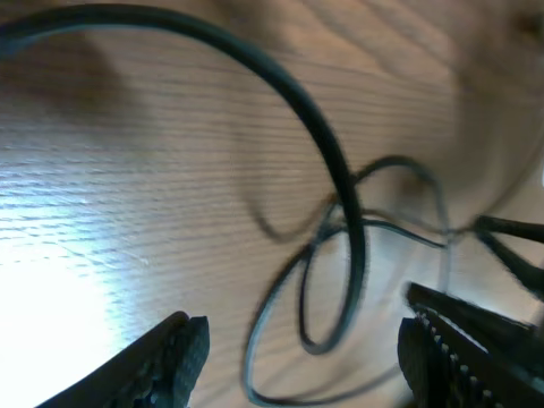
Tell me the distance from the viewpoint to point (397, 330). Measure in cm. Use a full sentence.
Looking through the camera, point (397, 330) is about 34.4 cm away.

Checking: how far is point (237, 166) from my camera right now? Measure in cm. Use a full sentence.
Point (237, 166) lies at roughly 16.3 cm from the camera.

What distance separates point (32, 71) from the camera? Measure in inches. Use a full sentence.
Measured from the camera, point (32, 71) is 4.3 in away.

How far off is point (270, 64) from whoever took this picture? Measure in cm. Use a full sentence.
The camera is separated from point (270, 64) by 15.3 cm.

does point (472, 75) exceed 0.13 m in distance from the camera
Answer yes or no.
Yes.

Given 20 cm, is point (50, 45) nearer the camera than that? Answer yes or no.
Yes.

